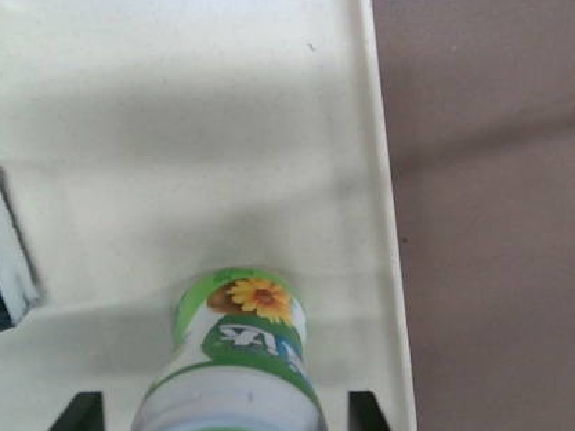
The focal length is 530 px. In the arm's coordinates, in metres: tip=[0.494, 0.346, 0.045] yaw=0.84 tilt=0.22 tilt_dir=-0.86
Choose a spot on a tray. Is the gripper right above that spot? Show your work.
Tray: at (163, 71)
Going straight down, the gripper lands at: (229, 405)
Offset right in the image ≈ -0.023 m
Offset up in the image ≈ 0.091 m
Image right, in the arm's axes = (cos(yaw), sin(yaw)) = (cos(0.84), sin(0.84)) = (0.667, 0.745)
Image up, in the arm's axes = (-sin(yaw), cos(yaw)) = (-0.745, 0.667)
Move = offset right × image right + offset up × image up = -0.023 × (0.667, 0.745) + 0.091 × (-0.745, 0.667) = (-0.083, 0.044) m
Goal = tip + move = (0.494, 0.346) + (-0.083, 0.044) = (0.411, 0.390) m
Distance to move = √((-0.083)² + 0.044²) = 0.094 m
Lined up (within 0.02 m)? 0.094 ≥ 0.02, so no
